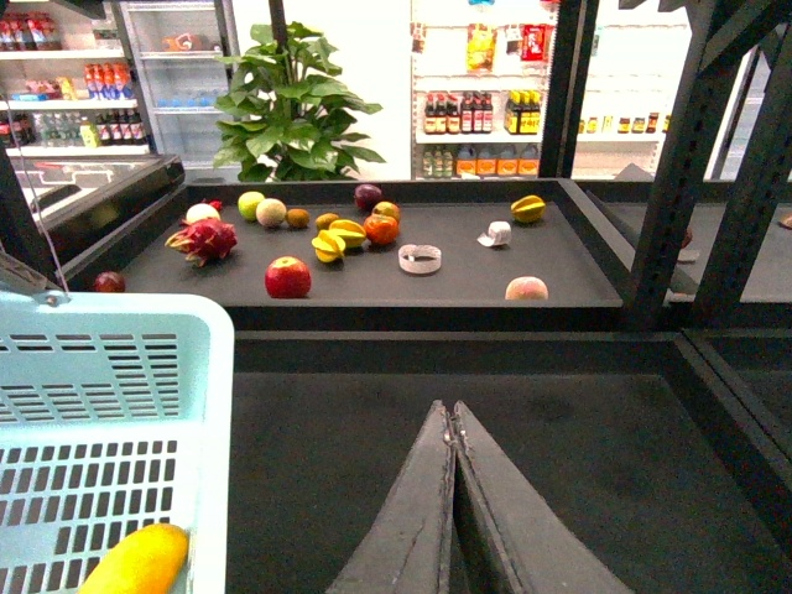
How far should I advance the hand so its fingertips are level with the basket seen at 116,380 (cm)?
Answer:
26.6 centimeters
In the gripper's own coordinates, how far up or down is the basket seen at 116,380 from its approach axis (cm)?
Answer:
down by 20.9 centimeters
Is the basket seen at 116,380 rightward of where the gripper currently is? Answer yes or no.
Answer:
no
